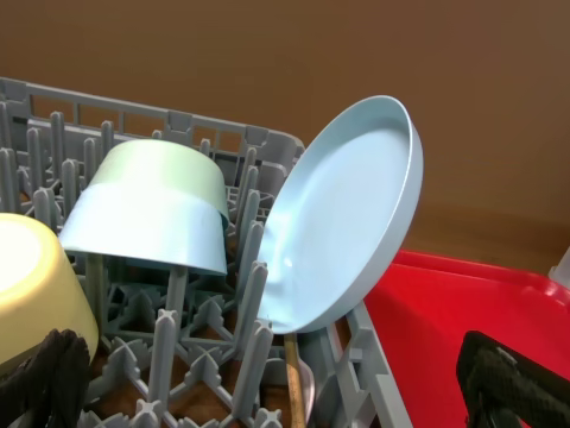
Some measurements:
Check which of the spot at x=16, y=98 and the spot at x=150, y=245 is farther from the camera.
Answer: The spot at x=16, y=98, it's more distant.
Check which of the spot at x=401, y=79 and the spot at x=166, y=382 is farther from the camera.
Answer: The spot at x=401, y=79, it's more distant.
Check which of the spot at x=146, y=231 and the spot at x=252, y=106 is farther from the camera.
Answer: The spot at x=252, y=106, it's more distant.
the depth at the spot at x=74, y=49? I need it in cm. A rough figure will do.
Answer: Somewhere near 52 cm.
